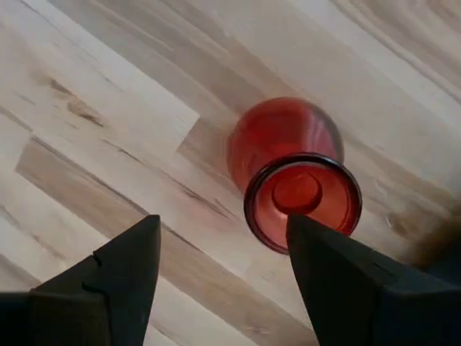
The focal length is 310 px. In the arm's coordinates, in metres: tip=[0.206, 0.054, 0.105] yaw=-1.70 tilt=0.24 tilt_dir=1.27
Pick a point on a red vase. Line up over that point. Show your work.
Red vase: pixel (290, 158)
Where the gripper would land: (250, 147)
Error right in the picture ≈ 0.022 m
Error up in the picture ≈ 0.020 m (measured in the arm's xy plane; from this camera angle, the point appears below the landing spot)
Picture right, in the arm's axes = (cos(yaw), sin(yaw)) = (cos(-1.70), sin(-1.70)) = (-0.129, -0.992)
Picture up, in the arm's axes = (-sin(yaw), cos(yaw)) = (0.992, -0.129)
Move = error right × picture right + error up × picture up = 0.022 × (-0.129, -0.992) + 0.020 × (0.992, -0.129) = (0.017, -0.024) m
New position = tip + move = (0.206, 0.054) + (0.017, -0.024) = (0.223, 0.030) m
Length of the move = √(0.017² + (-0.024)²) = 0.029 m
Lined up to begin with (within 0.02 m)? 0.029 ≥ 0.02, so no
